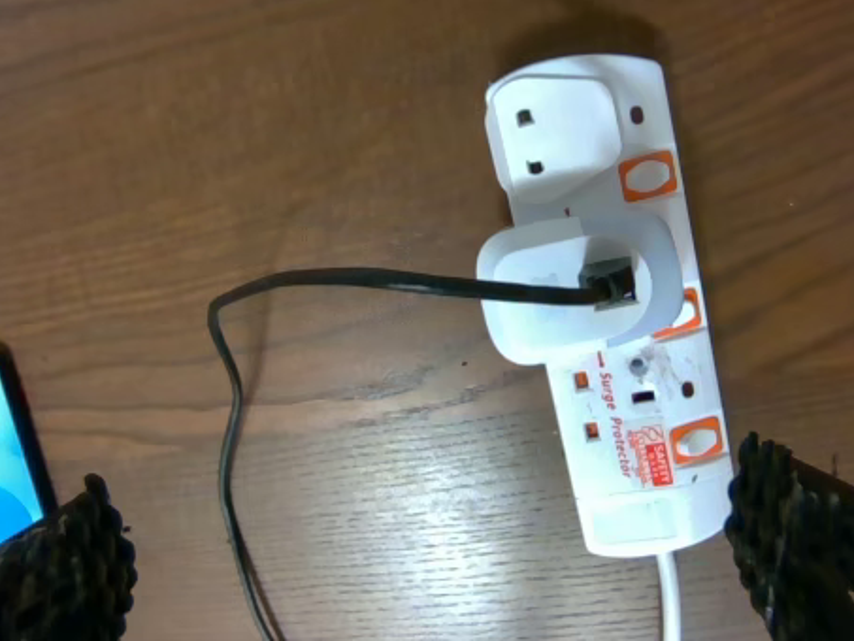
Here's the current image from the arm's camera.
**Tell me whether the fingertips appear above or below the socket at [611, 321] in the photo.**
Below

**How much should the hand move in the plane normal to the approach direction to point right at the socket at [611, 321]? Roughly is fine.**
7cm right, 2cm down

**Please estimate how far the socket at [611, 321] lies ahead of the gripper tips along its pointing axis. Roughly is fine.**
Approximately 11cm

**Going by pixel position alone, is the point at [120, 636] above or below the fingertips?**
Below

